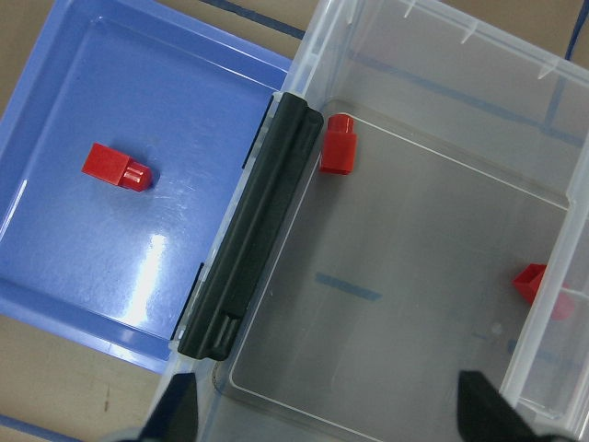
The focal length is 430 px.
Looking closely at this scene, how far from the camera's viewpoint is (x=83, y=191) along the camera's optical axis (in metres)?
0.431

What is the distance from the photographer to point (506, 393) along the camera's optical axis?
0.309m

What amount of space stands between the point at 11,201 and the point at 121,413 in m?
0.239

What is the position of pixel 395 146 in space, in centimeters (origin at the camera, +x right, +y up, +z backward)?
(10.4, 7.9, -45.6)

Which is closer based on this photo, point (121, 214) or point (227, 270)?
point (227, 270)

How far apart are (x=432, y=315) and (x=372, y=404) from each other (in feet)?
0.369

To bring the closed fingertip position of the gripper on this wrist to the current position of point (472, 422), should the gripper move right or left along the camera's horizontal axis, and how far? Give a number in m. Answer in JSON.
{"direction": "right", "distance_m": 0.043}

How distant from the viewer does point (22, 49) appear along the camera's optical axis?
0.432m

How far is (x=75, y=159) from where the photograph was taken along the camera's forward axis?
431 mm

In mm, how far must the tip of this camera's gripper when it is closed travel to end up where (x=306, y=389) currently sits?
302

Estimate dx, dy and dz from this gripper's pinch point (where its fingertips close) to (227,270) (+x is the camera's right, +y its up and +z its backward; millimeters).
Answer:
(-56, 27, -109)

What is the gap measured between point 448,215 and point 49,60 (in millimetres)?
434

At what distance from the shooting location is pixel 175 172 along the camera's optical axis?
43.9 cm

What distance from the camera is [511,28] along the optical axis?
473 mm

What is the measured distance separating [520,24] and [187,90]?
14.75 inches

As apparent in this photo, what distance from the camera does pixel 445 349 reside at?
452 millimetres

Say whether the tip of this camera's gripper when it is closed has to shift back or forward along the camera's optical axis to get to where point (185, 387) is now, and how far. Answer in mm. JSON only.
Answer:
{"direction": "back", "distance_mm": 28}

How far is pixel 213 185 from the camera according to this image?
0.442 meters

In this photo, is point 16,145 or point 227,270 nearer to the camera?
point 227,270

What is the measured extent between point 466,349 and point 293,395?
19.0cm

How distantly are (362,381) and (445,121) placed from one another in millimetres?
285

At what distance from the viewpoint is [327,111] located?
0.452m

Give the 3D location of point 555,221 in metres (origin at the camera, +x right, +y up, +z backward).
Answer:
(0.282, -0.001, -0.465)

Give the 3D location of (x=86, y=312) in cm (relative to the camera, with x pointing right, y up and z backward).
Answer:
(-21.2, -9.2, -42.4)

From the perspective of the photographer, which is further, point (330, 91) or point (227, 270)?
point (330, 91)
